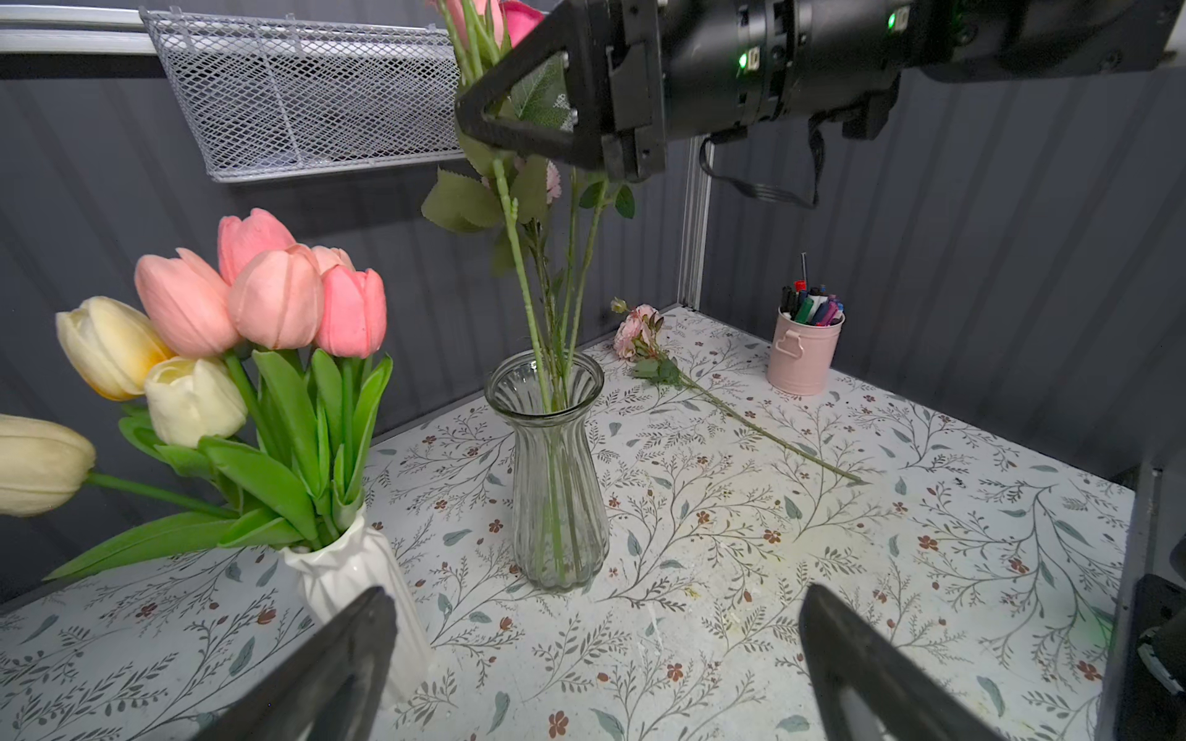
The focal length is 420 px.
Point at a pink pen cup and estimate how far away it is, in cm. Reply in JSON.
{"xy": [805, 346], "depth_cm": 62.6}
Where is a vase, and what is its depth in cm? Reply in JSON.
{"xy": [558, 518], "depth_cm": 36.6}
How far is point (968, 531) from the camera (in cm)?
45.9
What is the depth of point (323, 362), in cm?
21.8
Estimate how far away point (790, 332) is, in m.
0.634
